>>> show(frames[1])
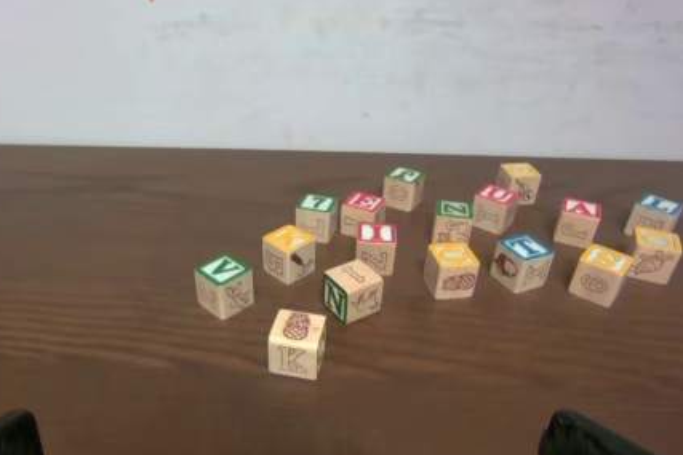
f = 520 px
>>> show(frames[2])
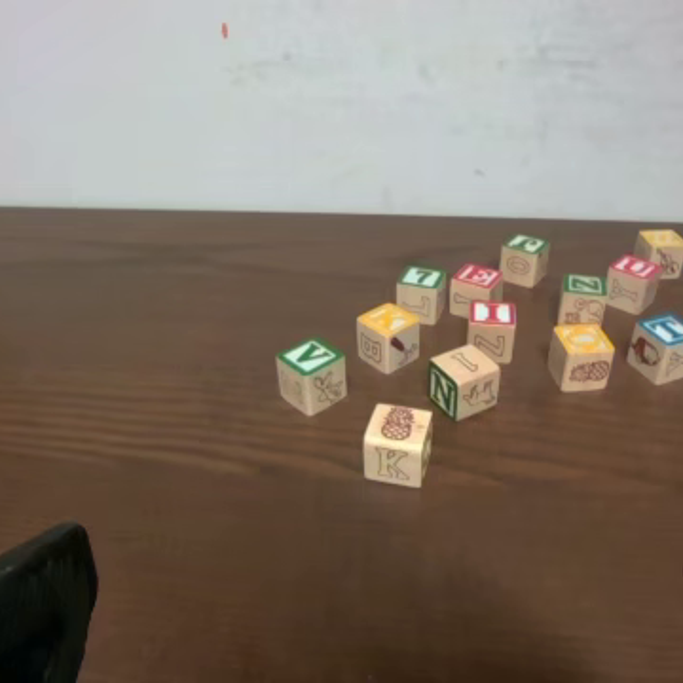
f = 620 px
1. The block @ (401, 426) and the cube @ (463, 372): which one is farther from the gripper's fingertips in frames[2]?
cube
